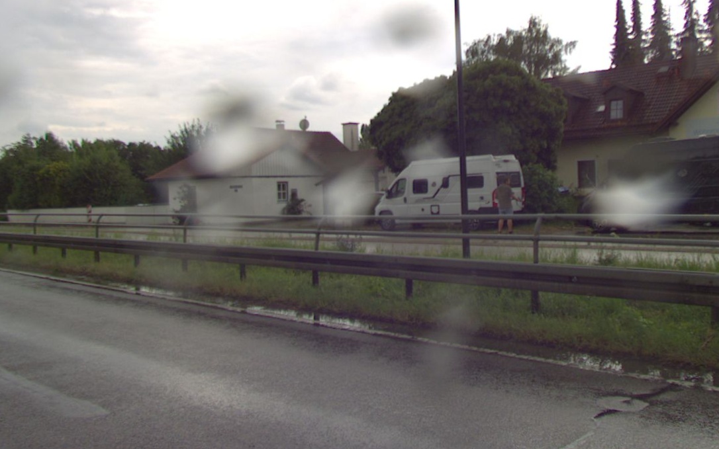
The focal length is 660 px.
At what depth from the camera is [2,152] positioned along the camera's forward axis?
200ft

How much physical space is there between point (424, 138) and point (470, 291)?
59.9ft

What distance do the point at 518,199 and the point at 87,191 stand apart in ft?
107

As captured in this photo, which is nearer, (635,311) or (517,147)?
(635,311)

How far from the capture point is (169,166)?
46133mm

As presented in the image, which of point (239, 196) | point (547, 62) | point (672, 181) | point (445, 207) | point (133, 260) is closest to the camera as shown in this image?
point (133, 260)

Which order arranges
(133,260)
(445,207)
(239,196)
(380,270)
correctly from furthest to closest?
1. (239,196)
2. (445,207)
3. (133,260)
4. (380,270)

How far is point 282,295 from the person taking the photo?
10.2 metres

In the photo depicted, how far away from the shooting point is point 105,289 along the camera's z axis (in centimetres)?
1244

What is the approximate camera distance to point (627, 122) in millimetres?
32086

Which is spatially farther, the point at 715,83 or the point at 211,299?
the point at 715,83

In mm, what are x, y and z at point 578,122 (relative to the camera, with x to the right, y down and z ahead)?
(11605, -5265, 34216)

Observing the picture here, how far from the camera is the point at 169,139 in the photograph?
4793 centimetres

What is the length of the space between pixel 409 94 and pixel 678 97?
13.8 metres

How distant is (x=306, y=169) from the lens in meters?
40.7

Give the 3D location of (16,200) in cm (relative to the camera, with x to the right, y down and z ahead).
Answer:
(-2465, -172, 4884)

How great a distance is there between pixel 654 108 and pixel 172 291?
27.9 m

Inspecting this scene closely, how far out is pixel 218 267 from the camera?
14.4 metres

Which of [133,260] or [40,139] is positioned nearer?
[133,260]

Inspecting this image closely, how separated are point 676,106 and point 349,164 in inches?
1018

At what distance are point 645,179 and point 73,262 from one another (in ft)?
51.3

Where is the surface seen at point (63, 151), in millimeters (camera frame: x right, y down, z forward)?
(-24894, -6093, 56886)

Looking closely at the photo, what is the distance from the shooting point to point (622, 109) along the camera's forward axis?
1287 inches
